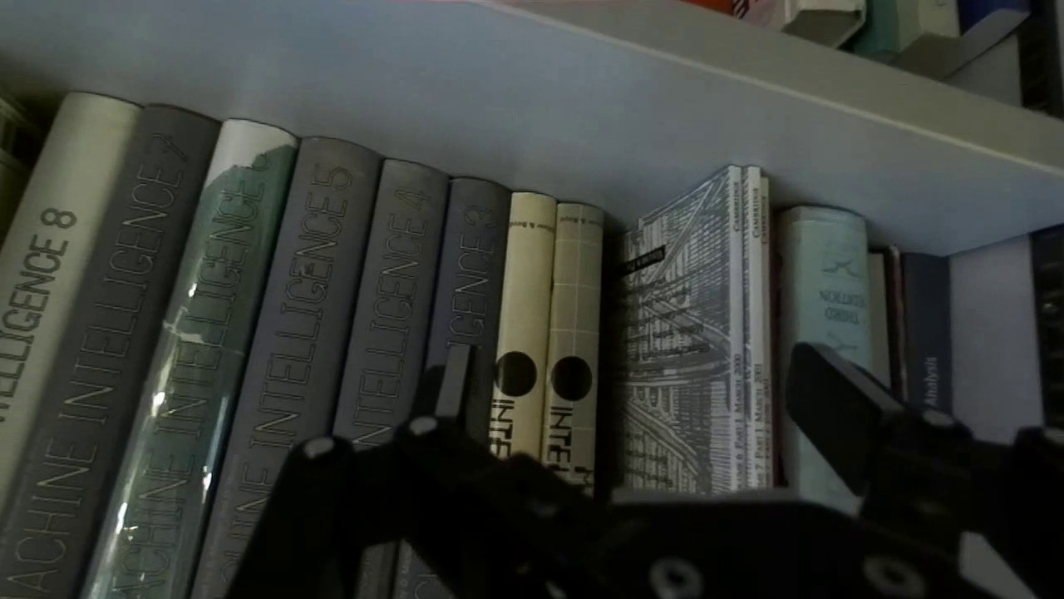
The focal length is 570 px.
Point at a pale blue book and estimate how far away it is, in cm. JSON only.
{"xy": [821, 231], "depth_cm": 27.2}
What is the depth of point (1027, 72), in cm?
29.0
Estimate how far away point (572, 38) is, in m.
0.192
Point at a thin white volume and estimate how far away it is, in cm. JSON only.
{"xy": [515, 429], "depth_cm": 29.1}
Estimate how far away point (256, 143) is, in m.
0.286
